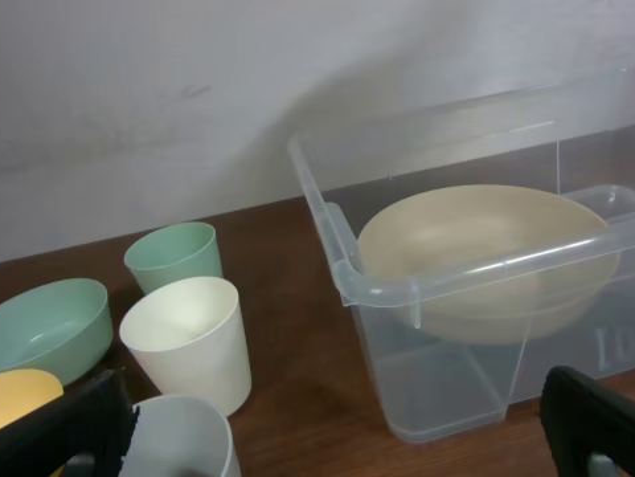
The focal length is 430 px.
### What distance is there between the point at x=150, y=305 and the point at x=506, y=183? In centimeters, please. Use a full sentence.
The distance of the point at x=150, y=305 from the point at x=506, y=183 is about 38.0 centimeters.

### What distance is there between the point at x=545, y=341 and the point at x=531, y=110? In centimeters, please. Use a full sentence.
The distance of the point at x=545, y=341 from the point at x=531, y=110 is about 28.9 centimeters.

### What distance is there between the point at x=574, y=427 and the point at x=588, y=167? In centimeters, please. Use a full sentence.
The distance of the point at x=574, y=427 from the point at x=588, y=167 is about 48.9 centimeters.

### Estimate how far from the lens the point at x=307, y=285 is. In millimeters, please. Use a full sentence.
The depth of the point at x=307, y=285 is 437 millimeters.

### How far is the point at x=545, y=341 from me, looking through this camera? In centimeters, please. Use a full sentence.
The point at x=545, y=341 appears at a camera distance of 23.7 centimeters.

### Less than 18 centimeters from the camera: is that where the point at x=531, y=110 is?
No.

